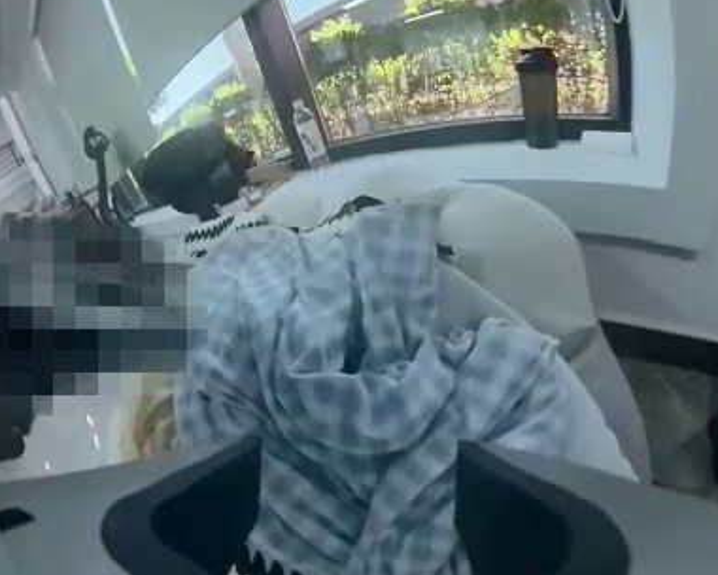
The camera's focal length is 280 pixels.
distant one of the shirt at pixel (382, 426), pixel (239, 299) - Pixel (239, 299).
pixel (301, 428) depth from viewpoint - 16.5 centimeters.
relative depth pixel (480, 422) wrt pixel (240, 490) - 9.9 centimeters.
